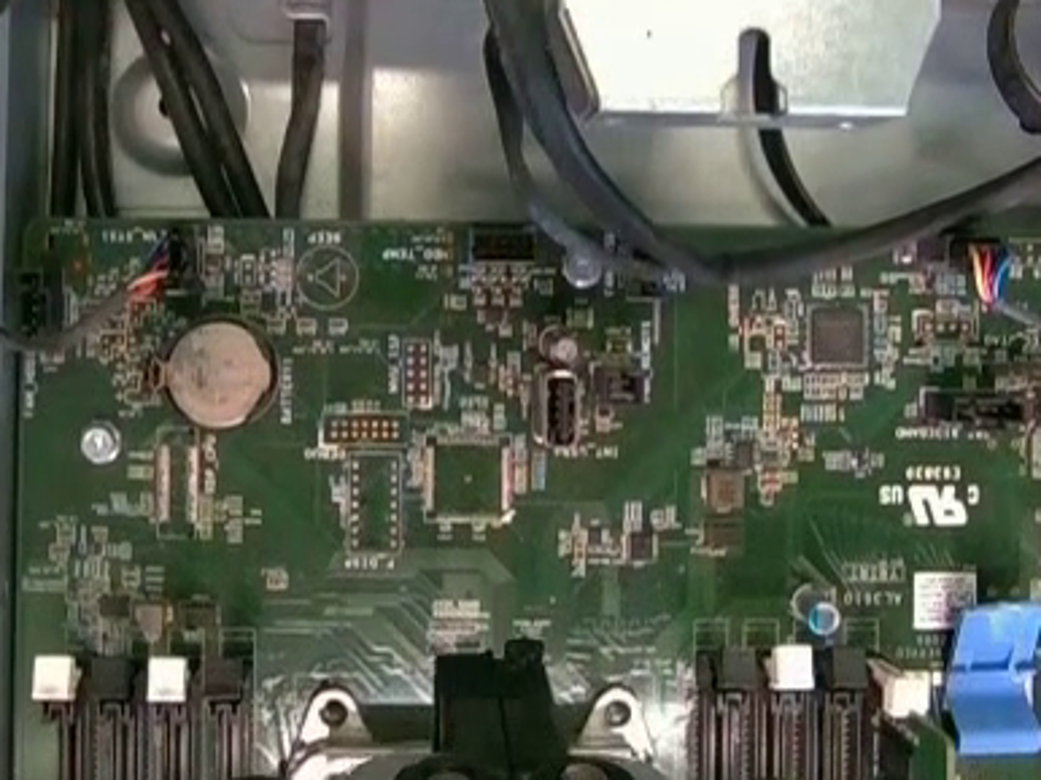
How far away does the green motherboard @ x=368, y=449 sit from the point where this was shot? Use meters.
0.211 meters
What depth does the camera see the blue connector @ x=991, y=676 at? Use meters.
0.209 meters
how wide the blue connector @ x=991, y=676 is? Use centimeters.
1.8 centimeters
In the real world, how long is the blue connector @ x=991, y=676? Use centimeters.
3.0 centimeters
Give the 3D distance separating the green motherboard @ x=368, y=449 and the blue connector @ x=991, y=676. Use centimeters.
13.1 centimeters
